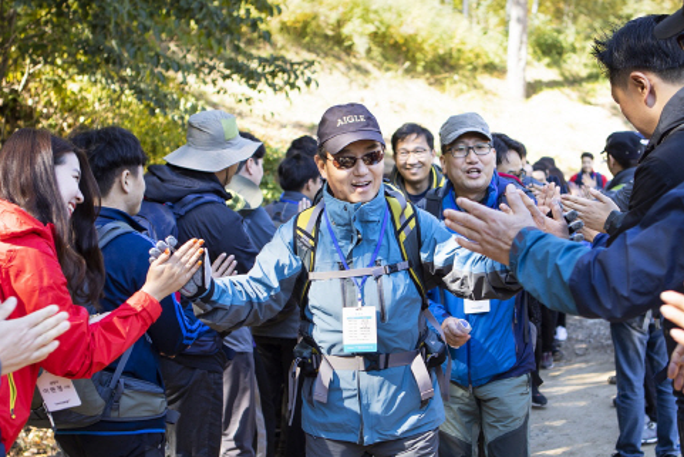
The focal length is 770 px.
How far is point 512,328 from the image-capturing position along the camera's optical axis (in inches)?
166

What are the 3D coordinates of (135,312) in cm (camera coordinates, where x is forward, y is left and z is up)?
(290, 77, -31)

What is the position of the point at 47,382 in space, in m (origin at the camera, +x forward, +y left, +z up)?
(2.90, 1.10, -0.58)

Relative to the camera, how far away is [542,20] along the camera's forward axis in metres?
32.1

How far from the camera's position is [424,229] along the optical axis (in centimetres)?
343

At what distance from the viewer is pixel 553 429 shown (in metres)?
6.94

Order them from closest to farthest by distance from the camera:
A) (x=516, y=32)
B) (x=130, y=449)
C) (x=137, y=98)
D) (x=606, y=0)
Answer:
(x=130, y=449)
(x=137, y=98)
(x=516, y=32)
(x=606, y=0)

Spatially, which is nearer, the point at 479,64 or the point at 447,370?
the point at 447,370

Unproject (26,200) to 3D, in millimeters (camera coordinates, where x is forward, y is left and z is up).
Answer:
(2843, 1154, 103)

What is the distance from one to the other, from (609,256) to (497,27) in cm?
3105

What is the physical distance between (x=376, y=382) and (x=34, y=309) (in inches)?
53.9

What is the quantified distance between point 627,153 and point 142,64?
4366 mm

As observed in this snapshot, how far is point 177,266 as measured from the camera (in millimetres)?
2994

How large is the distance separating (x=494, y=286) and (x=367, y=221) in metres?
0.64

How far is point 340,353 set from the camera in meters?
3.27

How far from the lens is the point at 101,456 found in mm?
3137

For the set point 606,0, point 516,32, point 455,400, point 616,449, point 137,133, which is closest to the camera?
point 455,400

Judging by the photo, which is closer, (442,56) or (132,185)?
(132,185)

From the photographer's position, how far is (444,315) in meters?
4.14

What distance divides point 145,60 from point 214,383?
13.4 ft

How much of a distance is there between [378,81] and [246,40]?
202 inches

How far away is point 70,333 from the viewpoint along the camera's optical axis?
2.71 m
